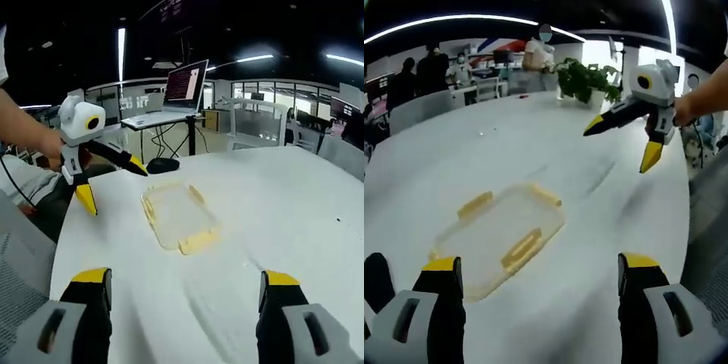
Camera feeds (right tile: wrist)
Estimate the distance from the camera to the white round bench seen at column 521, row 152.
roughly 0.39 metres
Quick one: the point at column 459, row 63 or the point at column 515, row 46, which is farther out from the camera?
the point at column 515, row 46
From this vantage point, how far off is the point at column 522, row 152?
roughly 0.38 metres
